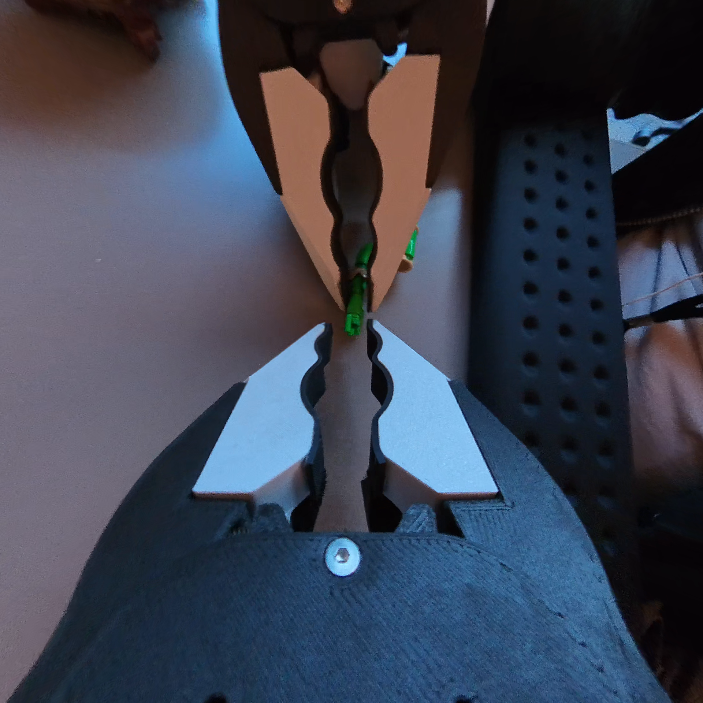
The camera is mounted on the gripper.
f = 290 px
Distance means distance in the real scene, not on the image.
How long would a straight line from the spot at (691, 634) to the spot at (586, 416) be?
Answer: The distance is about 201 mm.
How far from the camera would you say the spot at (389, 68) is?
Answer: I'd estimate 130 mm.
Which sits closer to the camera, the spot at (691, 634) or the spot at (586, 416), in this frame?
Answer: That would be the spot at (586, 416).
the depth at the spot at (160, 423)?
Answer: Roughly 141 mm.
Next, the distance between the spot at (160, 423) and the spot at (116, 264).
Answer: 84 mm
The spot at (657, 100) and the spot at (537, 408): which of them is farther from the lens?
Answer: That would be the spot at (657, 100).
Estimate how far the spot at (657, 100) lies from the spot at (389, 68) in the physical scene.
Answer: About 256 mm apart.
